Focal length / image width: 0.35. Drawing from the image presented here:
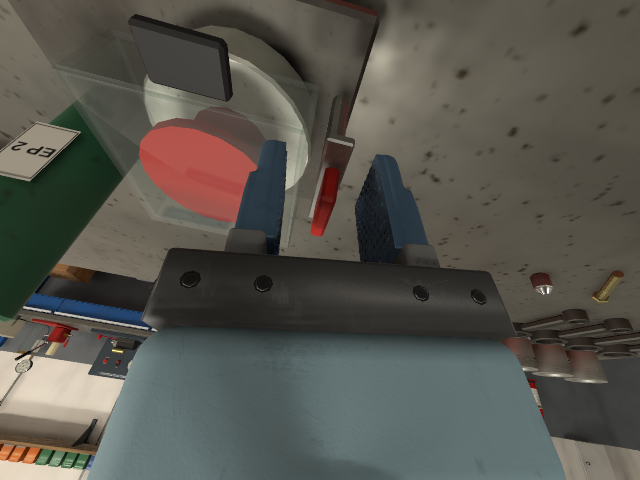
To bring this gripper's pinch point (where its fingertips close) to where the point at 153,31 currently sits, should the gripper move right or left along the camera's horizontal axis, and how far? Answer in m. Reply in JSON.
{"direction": "left", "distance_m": 0.072}

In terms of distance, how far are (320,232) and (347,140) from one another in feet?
0.170

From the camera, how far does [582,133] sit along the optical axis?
0.205 meters

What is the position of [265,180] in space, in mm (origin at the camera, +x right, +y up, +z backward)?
(-21, 22, -93)

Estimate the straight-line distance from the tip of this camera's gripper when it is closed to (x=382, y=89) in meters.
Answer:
0.122

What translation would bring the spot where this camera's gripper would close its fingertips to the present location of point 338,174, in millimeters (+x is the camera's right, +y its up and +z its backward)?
(7, 3, -3)

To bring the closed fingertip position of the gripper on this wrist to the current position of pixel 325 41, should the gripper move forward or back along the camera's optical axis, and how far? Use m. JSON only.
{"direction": "forward", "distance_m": 0.035}

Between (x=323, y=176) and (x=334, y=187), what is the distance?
0.014 m

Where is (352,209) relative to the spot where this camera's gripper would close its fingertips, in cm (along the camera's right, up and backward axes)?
(4.0, 0.9, -19.9)

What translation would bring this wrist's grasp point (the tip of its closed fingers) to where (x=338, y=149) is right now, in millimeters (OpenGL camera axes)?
(6, 13, 5)

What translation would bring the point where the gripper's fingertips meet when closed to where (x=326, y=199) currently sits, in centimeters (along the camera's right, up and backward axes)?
(0.0, -1.2, 0.8)

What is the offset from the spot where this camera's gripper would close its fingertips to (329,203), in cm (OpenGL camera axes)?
(0.2, -1.4, 0.6)

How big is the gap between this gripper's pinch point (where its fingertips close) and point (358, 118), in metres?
0.124

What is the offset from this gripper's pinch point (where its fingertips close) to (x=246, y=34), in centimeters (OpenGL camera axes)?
(-5.1, 10.4, -3.5)

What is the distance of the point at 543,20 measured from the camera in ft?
0.497

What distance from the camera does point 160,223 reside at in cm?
42.7

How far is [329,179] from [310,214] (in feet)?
0.157

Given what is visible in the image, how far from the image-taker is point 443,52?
0.563 ft

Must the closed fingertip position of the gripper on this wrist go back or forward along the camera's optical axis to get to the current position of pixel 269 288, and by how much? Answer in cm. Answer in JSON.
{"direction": "back", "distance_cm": 6.5}

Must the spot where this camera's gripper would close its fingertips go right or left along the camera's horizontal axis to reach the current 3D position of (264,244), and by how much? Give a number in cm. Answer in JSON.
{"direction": "left", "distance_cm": 2.0}
